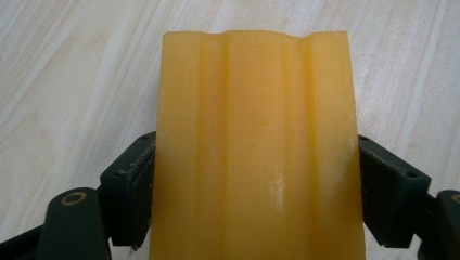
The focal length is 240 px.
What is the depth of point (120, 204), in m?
0.065
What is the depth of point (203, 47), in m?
0.078
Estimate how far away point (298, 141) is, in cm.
7.2
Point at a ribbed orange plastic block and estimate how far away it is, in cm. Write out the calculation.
Location: (255, 151)
Edge pixels: (156, 145), (357, 145)
Apparent size = 357 - 156 = 201 px
True size: about 6.3 cm
Depth = focal length * true size / apparent size = 240 * 6.3 / 201 = 7.5 cm
